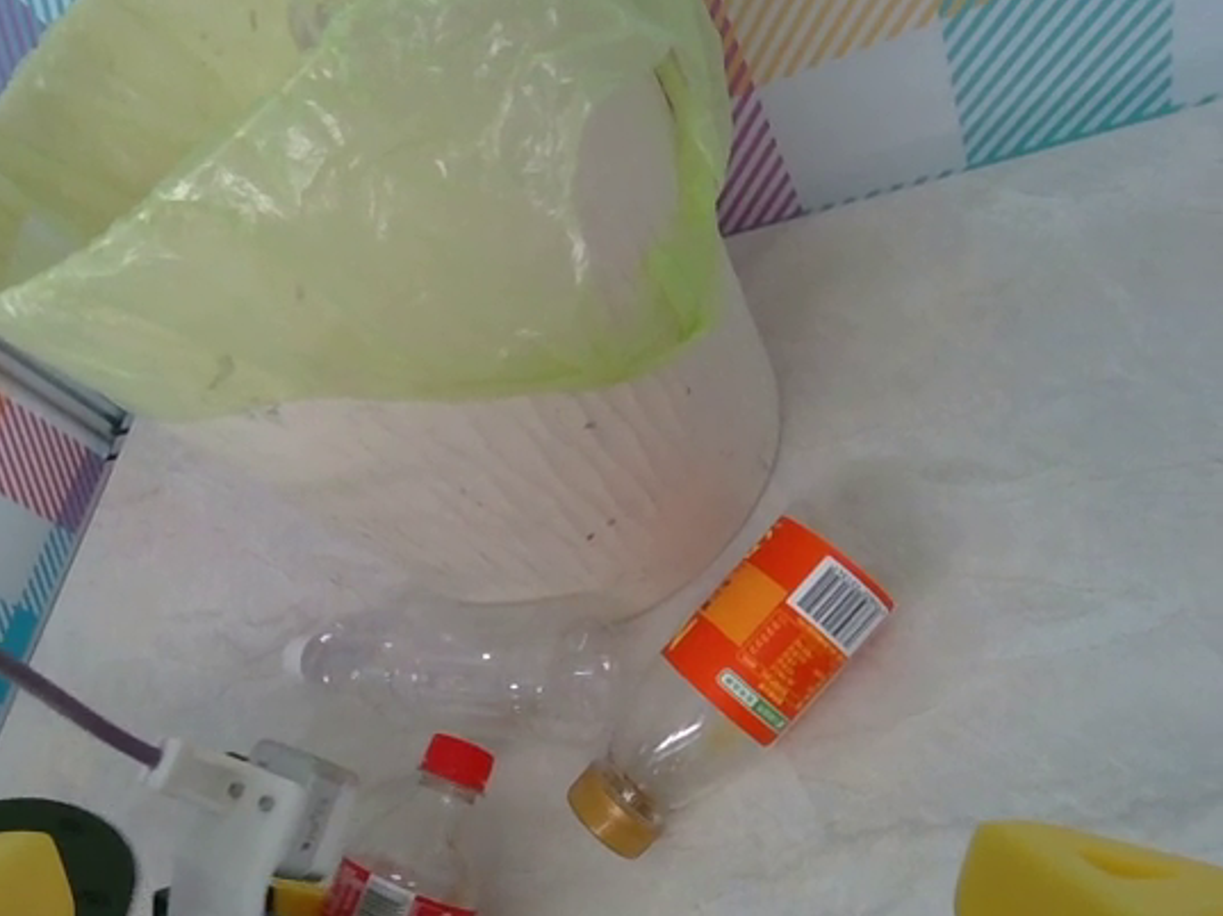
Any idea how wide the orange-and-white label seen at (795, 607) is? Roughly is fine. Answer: Something like 74 millimetres.
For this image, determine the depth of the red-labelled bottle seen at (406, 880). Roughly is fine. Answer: The red-labelled bottle seen at (406, 880) sits about 363 millimetres away.
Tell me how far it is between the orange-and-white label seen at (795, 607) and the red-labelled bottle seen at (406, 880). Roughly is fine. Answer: Best guess: 189 millimetres.
